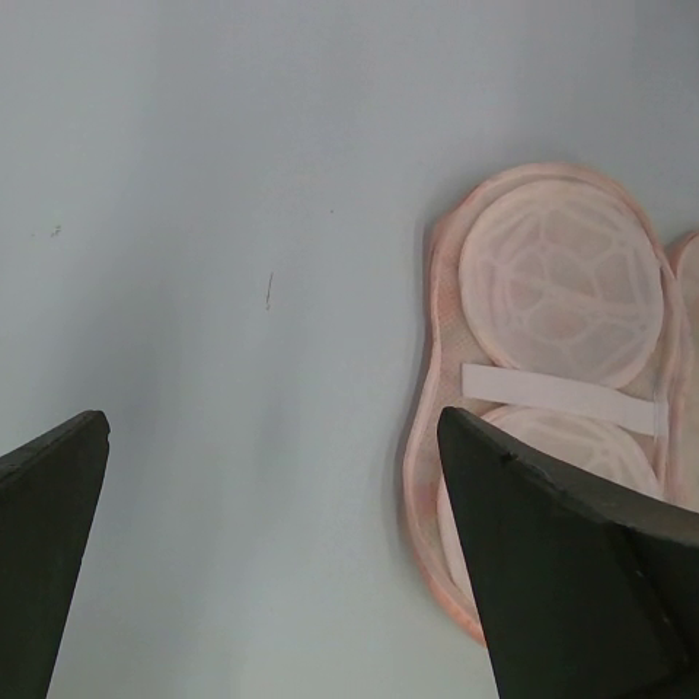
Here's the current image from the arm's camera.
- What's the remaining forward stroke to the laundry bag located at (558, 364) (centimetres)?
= 14.5
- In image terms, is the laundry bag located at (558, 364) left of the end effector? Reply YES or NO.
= NO
